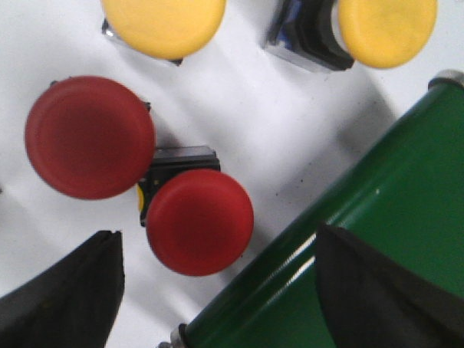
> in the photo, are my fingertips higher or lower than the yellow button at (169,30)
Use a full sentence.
The fingertips are lower in the photo.
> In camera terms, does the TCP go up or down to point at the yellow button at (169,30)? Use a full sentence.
Per the wrist feed, pointing the jaws at the yellow button at (169,30) needs a move up.
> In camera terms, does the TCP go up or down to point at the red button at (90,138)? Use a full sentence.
Per the wrist feed, pointing the jaws at the red button at (90,138) needs a move up.
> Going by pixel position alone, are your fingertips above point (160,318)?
Yes.
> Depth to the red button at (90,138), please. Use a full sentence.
Measured from the camera, the red button at (90,138) is 116 millimetres away.
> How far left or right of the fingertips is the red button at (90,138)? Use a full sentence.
The sideways correction needed to align the end effector with the red button at (90,138) is 39 millimetres left.
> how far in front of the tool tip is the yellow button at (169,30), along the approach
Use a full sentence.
The yellow button at (169,30) lies ahead of the gripper tips, along the gripper axis, by 26 millimetres.
